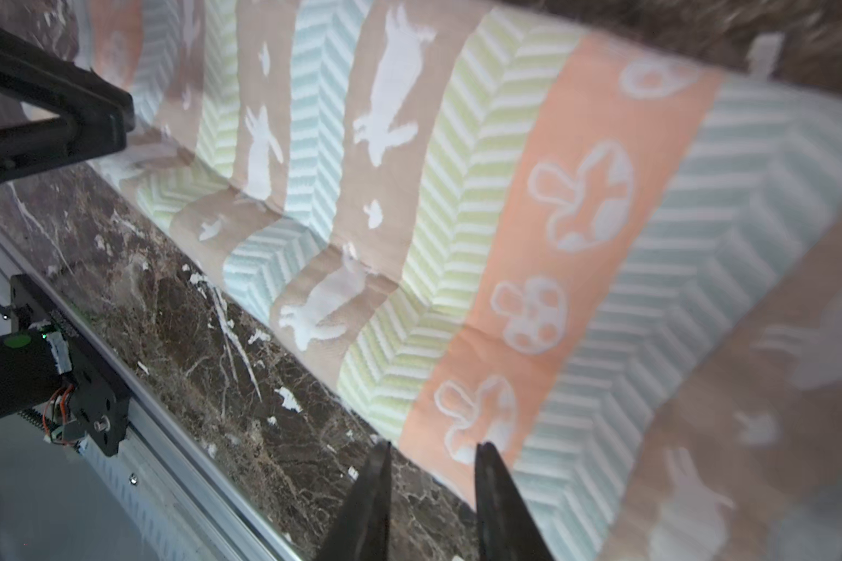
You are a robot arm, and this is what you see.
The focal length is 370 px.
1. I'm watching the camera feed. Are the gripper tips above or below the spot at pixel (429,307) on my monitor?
below
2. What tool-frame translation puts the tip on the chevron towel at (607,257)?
right 0.049 meters / up 0.042 meters / forward 0.026 meters
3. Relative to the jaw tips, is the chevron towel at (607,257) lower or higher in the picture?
higher
